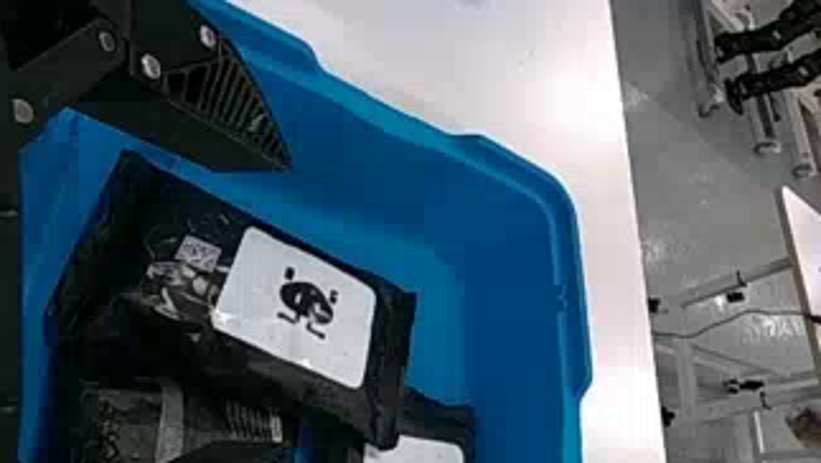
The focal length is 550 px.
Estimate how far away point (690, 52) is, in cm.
293.0
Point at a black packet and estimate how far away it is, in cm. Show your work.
Position in the image: (199, 298)
Edge pixels: (81, 244), (403, 401)
Span in the image = √((403 - 81)² + (401 - 244)²) = 358 px
Actual span ≈ 13.1 cm
Distance from the camera = focal length · actual span / span in the image = 550 · 13.1 / 358 = 20.1 cm
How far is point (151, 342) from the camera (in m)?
0.186
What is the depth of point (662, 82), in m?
2.601
